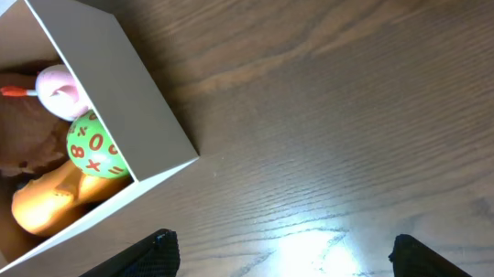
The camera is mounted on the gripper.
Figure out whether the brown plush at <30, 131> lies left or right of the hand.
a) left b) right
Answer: a
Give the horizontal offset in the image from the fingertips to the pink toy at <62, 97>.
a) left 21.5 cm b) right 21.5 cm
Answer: a
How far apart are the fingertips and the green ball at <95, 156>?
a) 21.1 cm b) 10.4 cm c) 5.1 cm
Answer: a
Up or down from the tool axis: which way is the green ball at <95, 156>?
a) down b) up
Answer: a
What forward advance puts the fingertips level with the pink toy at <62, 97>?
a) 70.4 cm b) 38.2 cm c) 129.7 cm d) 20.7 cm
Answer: d
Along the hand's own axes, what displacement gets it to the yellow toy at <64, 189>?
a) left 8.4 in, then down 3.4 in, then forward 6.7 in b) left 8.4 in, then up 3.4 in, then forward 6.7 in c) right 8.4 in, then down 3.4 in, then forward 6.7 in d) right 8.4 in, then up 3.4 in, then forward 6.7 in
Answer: a
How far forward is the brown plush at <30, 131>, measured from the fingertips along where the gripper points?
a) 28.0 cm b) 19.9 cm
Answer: b
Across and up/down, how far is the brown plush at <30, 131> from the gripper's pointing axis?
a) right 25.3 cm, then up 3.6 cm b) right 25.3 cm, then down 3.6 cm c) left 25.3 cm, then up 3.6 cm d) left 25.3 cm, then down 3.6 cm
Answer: d
